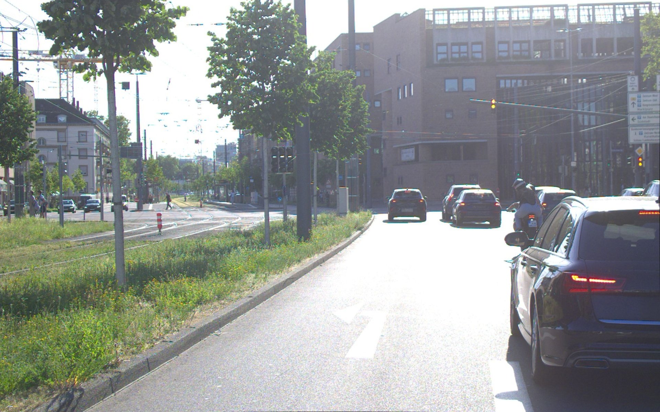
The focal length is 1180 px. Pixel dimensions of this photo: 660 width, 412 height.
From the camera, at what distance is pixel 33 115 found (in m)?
48.4

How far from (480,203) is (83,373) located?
38.3 m

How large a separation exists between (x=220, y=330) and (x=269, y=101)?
550 inches

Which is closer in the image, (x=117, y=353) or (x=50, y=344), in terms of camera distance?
(x=117, y=353)

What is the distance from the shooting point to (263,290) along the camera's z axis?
52.5 ft

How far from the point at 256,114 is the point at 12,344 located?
15429mm

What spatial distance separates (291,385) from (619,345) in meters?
2.76

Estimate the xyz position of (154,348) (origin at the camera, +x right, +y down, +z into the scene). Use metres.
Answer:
(-1.51, 1.26, 10.23)

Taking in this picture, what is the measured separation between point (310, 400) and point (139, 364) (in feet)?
5.51

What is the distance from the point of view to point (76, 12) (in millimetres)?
13181

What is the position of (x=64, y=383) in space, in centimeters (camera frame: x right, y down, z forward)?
(-180, 124, 806)

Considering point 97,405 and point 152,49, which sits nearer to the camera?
point 97,405

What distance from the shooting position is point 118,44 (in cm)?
1315

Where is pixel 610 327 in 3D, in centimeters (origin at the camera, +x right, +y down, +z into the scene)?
(184, 81, 767)

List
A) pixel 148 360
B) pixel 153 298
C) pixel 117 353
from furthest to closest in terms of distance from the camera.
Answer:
pixel 153 298
pixel 148 360
pixel 117 353

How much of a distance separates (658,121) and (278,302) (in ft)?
179

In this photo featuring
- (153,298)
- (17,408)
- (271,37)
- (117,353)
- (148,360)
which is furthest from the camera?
(271,37)

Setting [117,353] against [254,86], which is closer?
[117,353]

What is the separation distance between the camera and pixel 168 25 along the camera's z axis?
13.9m

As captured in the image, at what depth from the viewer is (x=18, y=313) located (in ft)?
43.7

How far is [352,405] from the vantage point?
8.31 m

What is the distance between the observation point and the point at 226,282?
16483 mm

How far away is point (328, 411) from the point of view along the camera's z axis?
8091 mm
